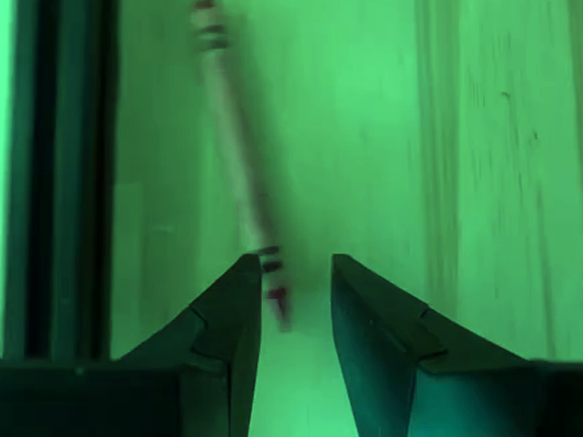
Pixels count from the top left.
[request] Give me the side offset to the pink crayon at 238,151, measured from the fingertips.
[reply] Estimate: 0.6 inches left.
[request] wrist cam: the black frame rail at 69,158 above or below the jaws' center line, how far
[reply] Go 1.2 inches up.
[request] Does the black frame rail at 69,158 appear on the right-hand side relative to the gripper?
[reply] No
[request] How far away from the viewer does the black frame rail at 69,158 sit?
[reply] Estimated at 4.0 inches.
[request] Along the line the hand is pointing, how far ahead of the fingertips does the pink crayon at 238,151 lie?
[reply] 0.4 inches more.
